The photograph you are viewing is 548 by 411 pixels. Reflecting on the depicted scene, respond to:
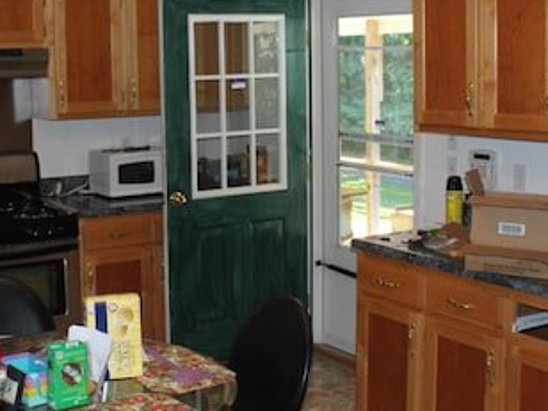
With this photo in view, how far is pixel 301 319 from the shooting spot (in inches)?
118

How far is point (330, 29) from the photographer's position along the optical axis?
527 centimetres

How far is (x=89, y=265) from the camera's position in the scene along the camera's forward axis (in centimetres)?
495

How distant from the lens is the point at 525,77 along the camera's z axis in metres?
3.67

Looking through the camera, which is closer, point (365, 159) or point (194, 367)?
point (194, 367)

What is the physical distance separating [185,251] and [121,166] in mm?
629

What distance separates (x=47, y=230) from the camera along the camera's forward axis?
479 centimetres

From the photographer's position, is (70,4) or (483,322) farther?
(70,4)

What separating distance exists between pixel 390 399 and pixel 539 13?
167cm

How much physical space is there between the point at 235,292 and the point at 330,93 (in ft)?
4.01

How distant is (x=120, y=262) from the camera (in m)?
5.04

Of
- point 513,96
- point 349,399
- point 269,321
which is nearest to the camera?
point 269,321

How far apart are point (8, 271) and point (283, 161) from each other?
5.24ft

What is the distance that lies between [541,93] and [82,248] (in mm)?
2456

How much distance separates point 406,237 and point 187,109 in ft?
4.61

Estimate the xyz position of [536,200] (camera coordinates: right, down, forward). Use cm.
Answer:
(94, -2, 357)

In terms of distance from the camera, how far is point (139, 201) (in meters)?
5.20

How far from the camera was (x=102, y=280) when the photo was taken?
5000 millimetres

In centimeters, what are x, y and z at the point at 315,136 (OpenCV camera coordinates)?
(23, -39, 544)

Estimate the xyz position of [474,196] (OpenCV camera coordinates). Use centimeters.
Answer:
(74, -4, 366)

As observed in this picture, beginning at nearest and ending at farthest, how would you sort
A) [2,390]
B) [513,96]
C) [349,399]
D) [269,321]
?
[2,390], [269,321], [513,96], [349,399]

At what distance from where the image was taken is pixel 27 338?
3206 millimetres
